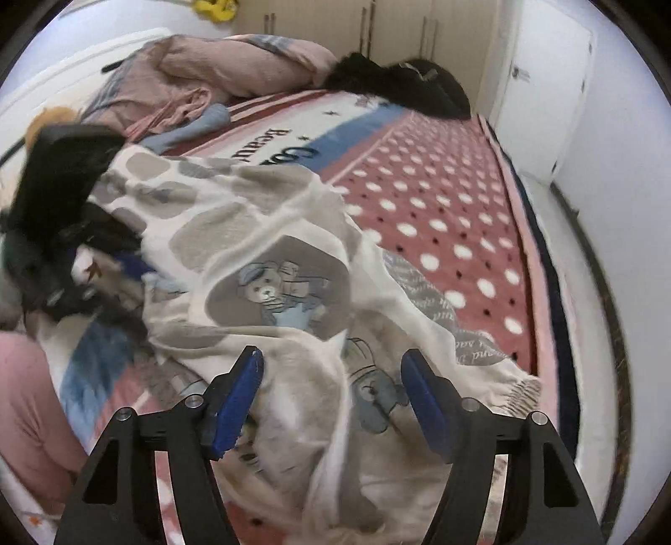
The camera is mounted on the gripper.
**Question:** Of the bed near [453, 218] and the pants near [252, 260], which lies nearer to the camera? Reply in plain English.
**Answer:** Of the bed near [453, 218] and the pants near [252, 260], the shallower in depth is the pants.

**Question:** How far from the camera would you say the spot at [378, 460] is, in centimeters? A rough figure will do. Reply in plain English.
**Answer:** The spot at [378, 460] sits 11cm from the camera.

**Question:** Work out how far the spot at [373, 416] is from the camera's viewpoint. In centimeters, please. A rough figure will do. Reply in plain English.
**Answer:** In this image, the depth of the spot at [373, 416] is roughly 13cm.

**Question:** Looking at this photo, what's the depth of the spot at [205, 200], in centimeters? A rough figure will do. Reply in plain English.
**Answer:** The estimated depth of the spot at [205, 200] from the camera is 27cm.

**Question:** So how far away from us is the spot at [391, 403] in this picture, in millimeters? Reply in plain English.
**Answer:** From the lens, the spot at [391, 403] is about 128mm away.

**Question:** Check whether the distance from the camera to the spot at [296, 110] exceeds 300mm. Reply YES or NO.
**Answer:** YES.

